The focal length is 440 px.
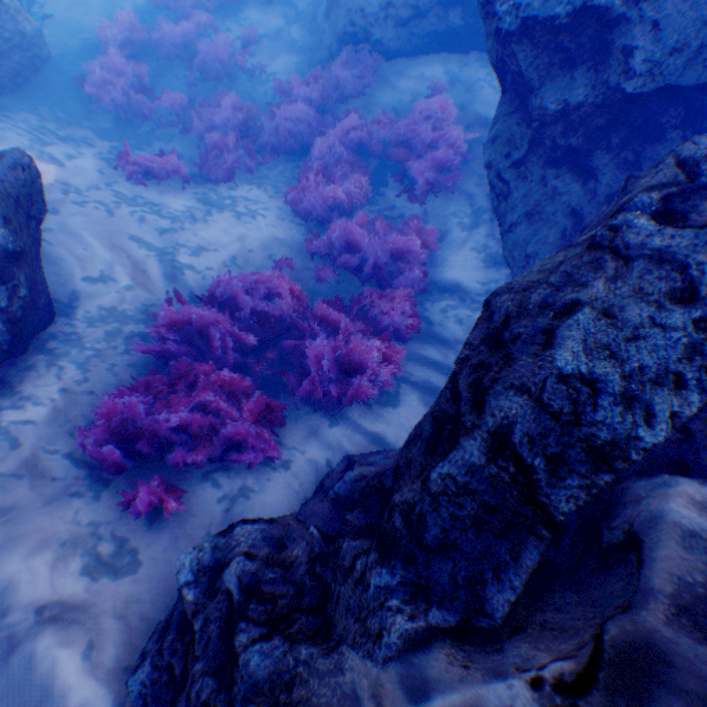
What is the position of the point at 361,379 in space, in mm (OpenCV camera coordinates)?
(87, 305, 5135)

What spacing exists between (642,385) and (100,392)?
497 centimetres

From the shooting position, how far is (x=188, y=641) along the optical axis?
2488 millimetres

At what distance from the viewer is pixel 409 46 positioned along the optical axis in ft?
31.2

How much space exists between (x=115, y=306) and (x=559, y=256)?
5.35 m

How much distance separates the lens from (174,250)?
6.86 metres

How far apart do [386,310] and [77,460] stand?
4201 mm

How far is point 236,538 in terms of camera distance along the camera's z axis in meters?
2.78

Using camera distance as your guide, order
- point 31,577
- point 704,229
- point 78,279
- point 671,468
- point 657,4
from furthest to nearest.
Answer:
1. point 78,279
2. point 657,4
3. point 31,577
4. point 671,468
5. point 704,229

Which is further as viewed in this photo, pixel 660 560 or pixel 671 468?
pixel 671 468

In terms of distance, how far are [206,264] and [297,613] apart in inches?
221

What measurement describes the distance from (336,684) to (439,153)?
805cm

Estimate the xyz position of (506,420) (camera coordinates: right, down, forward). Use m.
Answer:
(0.71, 0.31, 2.10)

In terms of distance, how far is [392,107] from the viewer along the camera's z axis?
9.33 metres

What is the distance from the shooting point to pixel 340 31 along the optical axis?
31.7ft

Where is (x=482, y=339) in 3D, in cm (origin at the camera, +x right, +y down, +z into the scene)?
(81, -9, 284)

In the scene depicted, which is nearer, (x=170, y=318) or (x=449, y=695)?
(x=449, y=695)

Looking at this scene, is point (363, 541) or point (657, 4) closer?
point (363, 541)

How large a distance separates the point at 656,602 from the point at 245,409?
3626 mm

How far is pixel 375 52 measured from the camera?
962 cm

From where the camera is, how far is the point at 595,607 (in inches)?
79.5

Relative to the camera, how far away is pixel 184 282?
6463 mm

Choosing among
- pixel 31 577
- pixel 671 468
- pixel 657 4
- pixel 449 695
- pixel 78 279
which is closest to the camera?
pixel 449 695
